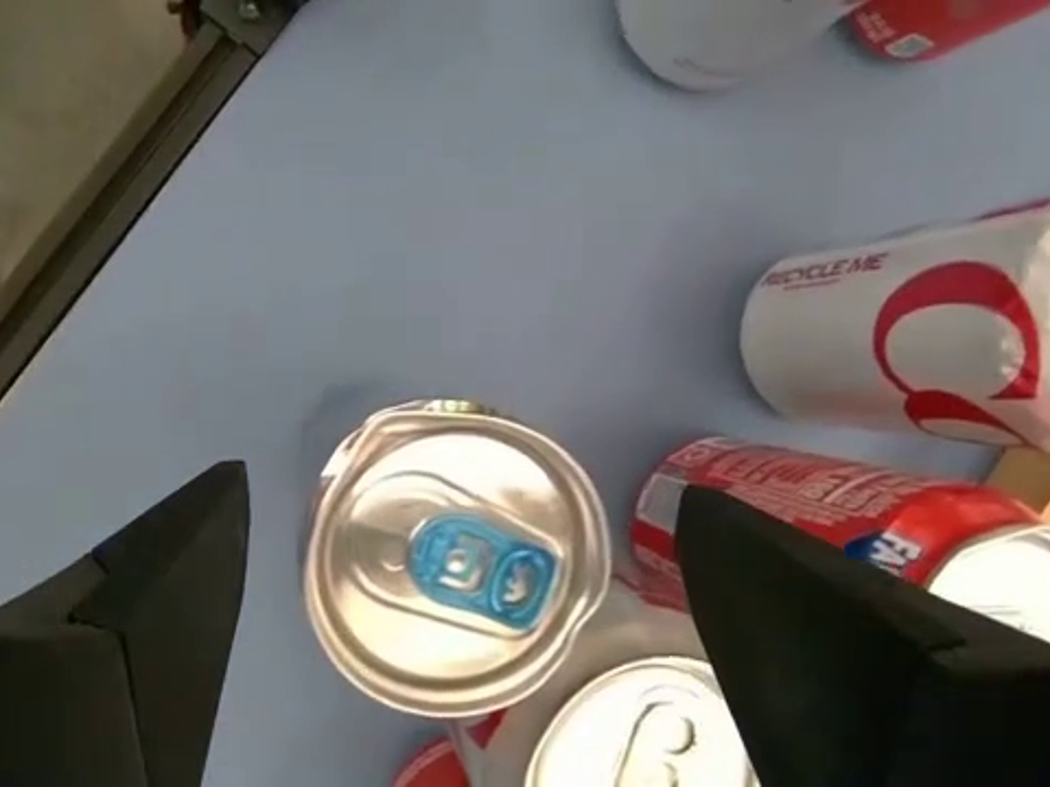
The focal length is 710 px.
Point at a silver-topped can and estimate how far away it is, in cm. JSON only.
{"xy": [458, 556], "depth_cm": 11.7}
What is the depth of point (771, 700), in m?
0.084
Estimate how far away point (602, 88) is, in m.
0.251
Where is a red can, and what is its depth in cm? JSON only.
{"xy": [948, 534], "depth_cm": 15.3}
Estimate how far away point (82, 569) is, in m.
0.068
